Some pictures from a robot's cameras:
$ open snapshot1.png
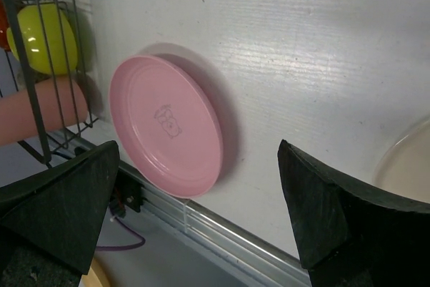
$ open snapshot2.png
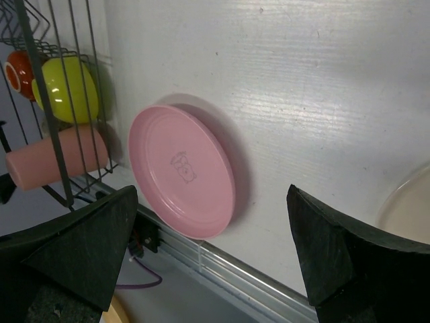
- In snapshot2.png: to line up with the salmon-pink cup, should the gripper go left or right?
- left
